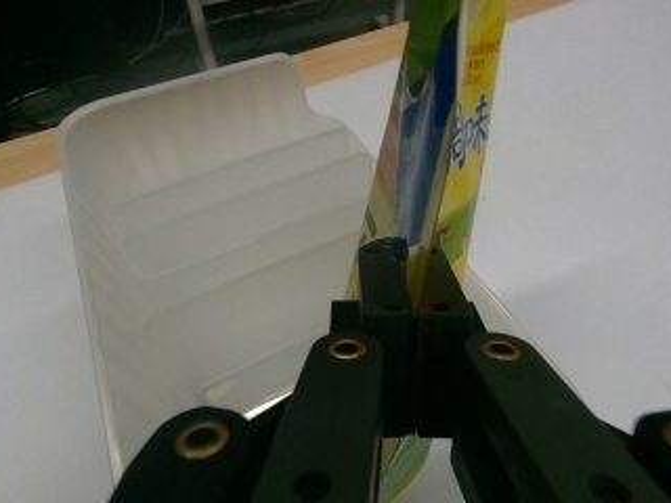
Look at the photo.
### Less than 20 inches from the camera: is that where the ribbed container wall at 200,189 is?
Yes

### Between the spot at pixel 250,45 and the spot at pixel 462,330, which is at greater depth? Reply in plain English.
The spot at pixel 250,45 is farther.

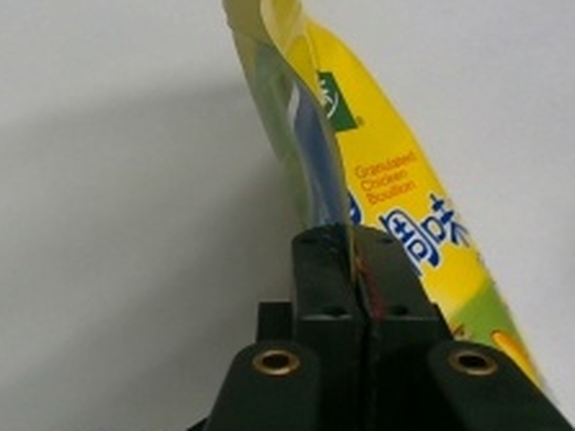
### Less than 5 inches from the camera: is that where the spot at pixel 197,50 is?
No

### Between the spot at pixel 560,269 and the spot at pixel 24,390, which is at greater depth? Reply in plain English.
The spot at pixel 560,269 is farther.

